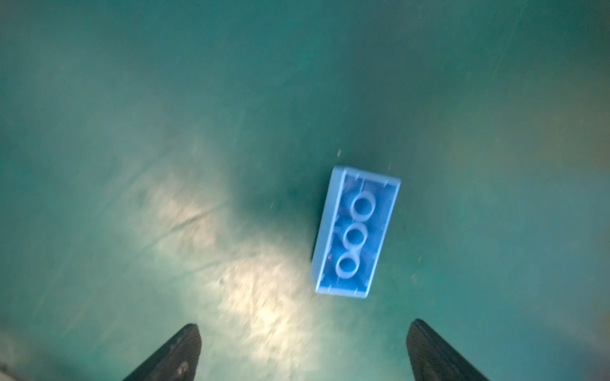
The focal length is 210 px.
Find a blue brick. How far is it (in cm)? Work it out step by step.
Position in the image: (361, 196)
Edge pixels: (338, 294), (367, 171)
Apparent size = sqrt((367 - 338)^2 + (294 - 171)^2) = 126 px
Actual size: about 6.6 cm
Distance = focal length * actual size / apparent size = 210 * 6.6 / 126 = 11.0 cm
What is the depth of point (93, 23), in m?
0.10
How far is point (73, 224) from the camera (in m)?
0.12
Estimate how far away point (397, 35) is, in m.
0.12
